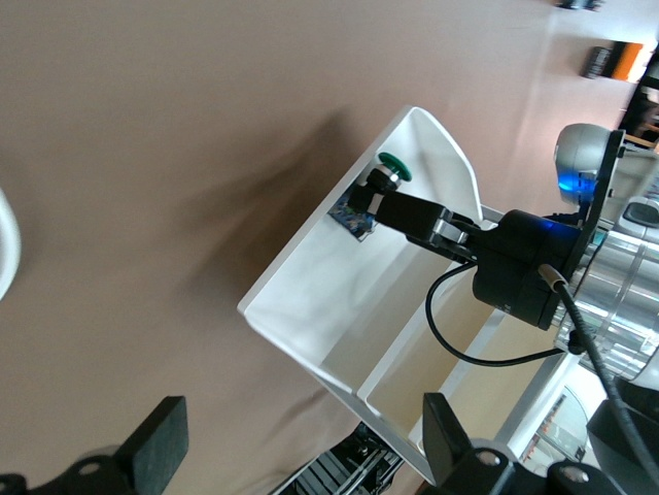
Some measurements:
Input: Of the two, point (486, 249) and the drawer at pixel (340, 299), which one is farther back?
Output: The drawer at pixel (340, 299).
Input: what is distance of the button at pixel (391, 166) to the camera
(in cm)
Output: 36.3 cm.
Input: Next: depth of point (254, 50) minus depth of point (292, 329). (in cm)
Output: -8.7 cm.
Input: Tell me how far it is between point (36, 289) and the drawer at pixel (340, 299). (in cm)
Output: 28.0 cm.
